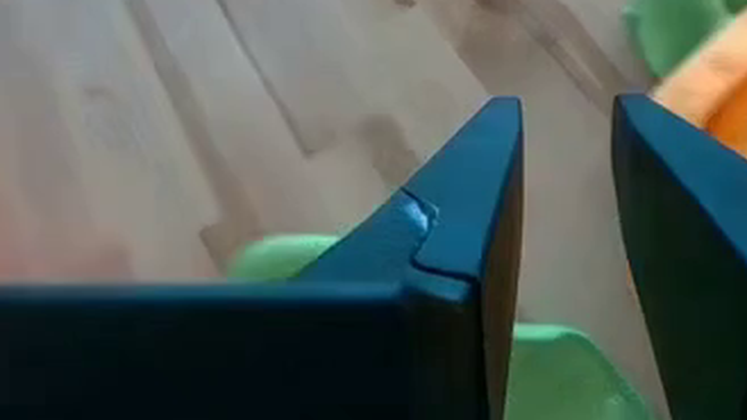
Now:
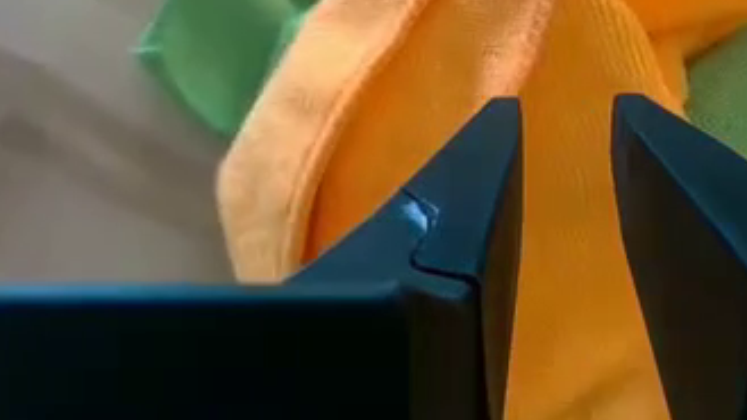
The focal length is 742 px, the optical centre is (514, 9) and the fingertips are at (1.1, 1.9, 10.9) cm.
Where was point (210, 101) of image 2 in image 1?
[655, 54]
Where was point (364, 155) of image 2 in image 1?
out of view
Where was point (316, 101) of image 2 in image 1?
[730, 65]
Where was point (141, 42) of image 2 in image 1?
[627, 7]
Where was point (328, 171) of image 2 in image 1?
[724, 108]
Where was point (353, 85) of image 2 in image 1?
out of view
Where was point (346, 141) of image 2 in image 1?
[741, 95]
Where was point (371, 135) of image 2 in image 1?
out of view
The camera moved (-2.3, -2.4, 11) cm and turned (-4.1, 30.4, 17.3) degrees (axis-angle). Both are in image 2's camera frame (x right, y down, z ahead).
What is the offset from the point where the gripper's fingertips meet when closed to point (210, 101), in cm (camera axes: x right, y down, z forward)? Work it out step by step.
Match in image 1: (655, 54)
Lens distortion: small
Without the rotation = (655, 54) rotated by (4.1, -30.4, -17.3) degrees = (255, 17)
Parallax in y = 17 − 101 = -84 px
Pixels from centre = 17 − 9 = 8 px
Depth = (focal length × move down − pixels from centre × move ahead) / parallax = (742 × (-2.4) − 8 × 11) / (-84) = (-1780.8 − 88) / (-84) = -1868.8 / (-84) = 22.2 cm
Right of the camera = (x − centre x) × depth / focal length = (210 − 514) × 22.2 / 742 = -9.1 cm
Down from the camera = (y − centre y) × depth / focal length = (101 − 9) × 22.2 / 742 = 2.8 cm
From the fingertips = (right, down, depth) − fingertips = (-9.1, 2.8, 22.2) − (1.1, 1.9, 10.9) = (-10.2, 0.9, 11.3) cm
Is that point where the fingertips would close? no
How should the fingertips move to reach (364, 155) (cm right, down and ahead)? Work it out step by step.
Match in image 1: out of view, so can't triangulate
Estimated depth ≈ 17.2 cm
Right of the camera = (x − centre x) × depth / focal length = (364 − 514) × 17.2 / 742 = -3.5 cm
Down from the camera = (y − centre y) × depth / focal length = (155 − 9) × 17.2 / 742 = 3.4 cm
From the fingertips = (right, down, depth) − fingertips = (-3.5, 3.4, 17.2) − (1.1, 1.9, 10.9) = (-4.6, 1.5, 6.3) cm
Is that point where the fingertips would close? no
